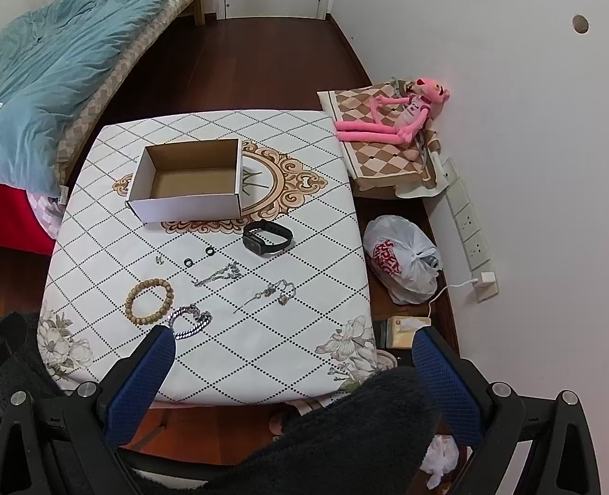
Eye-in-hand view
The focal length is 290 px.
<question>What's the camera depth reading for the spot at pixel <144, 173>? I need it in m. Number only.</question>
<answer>0.425</answer>
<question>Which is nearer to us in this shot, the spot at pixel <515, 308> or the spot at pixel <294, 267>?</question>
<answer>spot at pixel <294, 267></answer>
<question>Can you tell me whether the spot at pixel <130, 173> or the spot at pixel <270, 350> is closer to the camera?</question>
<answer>spot at pixel <270, 350></answer>
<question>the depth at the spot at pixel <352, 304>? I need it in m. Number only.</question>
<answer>0.417</answer>
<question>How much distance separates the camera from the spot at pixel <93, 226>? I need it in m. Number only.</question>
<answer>0.417</answer>
